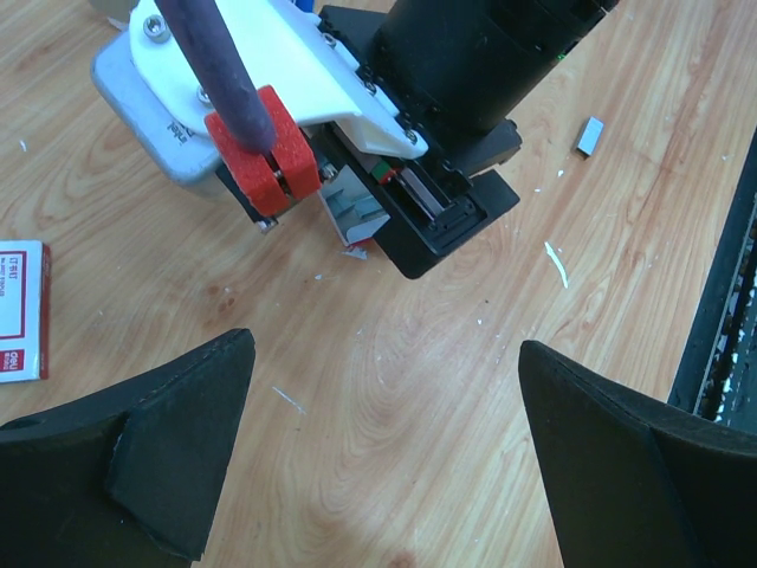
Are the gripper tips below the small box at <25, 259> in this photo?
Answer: Yes
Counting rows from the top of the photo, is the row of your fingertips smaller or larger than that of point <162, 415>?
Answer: Smaller
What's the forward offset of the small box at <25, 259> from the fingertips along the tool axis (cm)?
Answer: 6.8 centimeters
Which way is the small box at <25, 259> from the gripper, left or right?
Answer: Left
